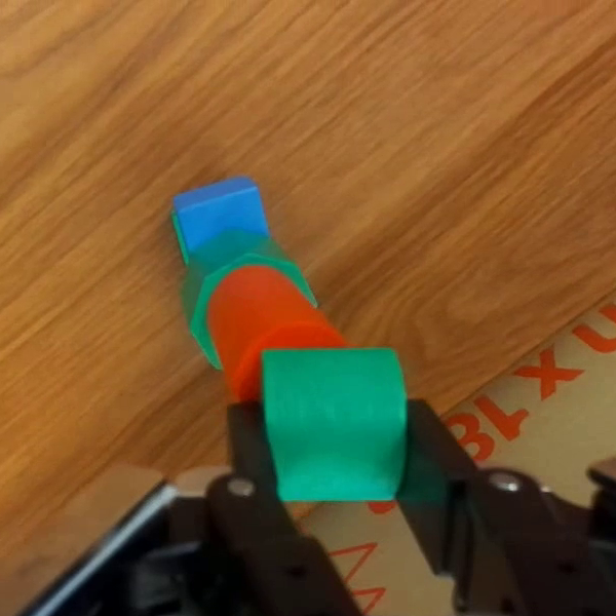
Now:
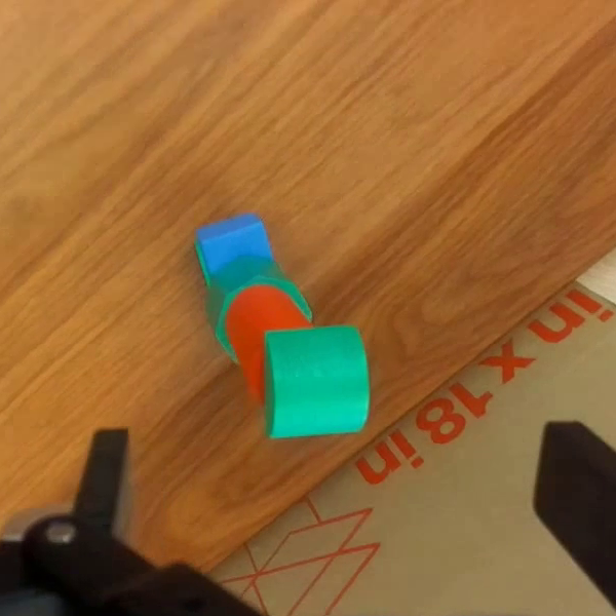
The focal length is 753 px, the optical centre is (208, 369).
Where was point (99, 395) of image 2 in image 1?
[49, 397]
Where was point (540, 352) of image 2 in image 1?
[589, 363]
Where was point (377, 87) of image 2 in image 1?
[408, 24]
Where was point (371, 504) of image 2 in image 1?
[375, 538]
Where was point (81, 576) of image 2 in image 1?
on the gripper
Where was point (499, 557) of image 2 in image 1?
out of view
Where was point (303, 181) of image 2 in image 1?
[310, 140]
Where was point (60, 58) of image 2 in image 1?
out of view
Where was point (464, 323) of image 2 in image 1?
[498, 326]
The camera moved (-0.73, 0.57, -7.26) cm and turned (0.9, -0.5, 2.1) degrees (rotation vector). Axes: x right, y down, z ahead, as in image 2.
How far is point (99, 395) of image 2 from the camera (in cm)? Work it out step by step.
Match in image 1: (49, 397)
Lens distortion: small
Without the rotation = (49, 397) rotated by (-0.9, 0.5, -2.1) degrees = (57, 414)
Shift in x = 57 − 99 = -42 px
Pixels from centre = 57 − 208 = -151 px
Depth = (focal length × move right − pixels from centre × move ahead) / shift = (753 × (-0.73) − (-151) × (-7.26)) / (-42) = (-549.69 − 1096.26) / (-42) = -1645.95 / (-42) = 39.2 cm
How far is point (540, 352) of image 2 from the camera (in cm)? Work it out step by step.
Match in image 1: (589, 363)
Lens distortion: small
Without the rotation = (589, 363) rotated by (-0.9, 0.5, -2.1) degrees = (597, 361)
Shift in x = 597 − 540 = 57 px
Pixels from centre = 597 − 208 = 389 px
Depth = (focal length × move right − pixels from centre × move ahead) / shift = (753 × (-0.73) − 389 × (-7.26)) / 57 = (-549.69 − (-2824.14)) / 57 = 2274.45 / 57 = 39.9 cm
